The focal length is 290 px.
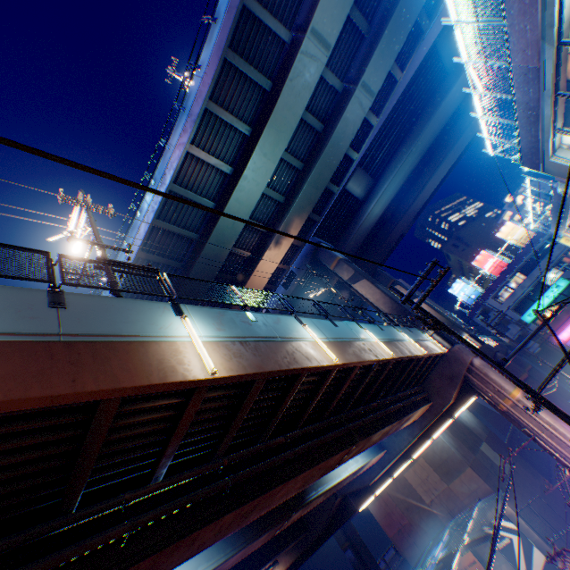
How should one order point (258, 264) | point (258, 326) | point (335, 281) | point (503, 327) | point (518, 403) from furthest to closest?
point (503, 327) > point (335, 281) > point (258, 264) > point (518, 403) > point (258, 326)

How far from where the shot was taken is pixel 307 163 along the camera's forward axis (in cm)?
2248

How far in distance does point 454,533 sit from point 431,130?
39212 millimetres

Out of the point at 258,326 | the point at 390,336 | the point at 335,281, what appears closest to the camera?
the point at 258,326

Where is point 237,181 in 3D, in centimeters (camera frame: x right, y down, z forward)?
(-320, -692, 1913)

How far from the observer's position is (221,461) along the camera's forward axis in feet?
26.1

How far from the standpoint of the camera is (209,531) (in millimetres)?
7333

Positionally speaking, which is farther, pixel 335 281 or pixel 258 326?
pixel 335 281

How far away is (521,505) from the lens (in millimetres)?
26081

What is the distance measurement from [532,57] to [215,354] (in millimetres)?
15082

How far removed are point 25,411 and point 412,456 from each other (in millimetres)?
26385

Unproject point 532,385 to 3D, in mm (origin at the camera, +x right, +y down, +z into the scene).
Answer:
(24243, 9845, 28074)

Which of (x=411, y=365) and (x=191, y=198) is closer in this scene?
(x=411, y=365)

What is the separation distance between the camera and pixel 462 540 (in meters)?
20.6

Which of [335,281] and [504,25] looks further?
[335,281]

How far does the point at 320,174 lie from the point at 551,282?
1662 inches

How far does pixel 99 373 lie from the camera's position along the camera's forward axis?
15.6ft

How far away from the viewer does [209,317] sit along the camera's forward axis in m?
7.88

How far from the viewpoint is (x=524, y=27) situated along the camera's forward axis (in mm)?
9581

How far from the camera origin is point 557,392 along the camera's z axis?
36.5 meters

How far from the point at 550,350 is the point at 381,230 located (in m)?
30.4

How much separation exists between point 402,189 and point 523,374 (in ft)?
77.3

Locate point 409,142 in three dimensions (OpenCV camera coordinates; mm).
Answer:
(12740, -14593, 29226)
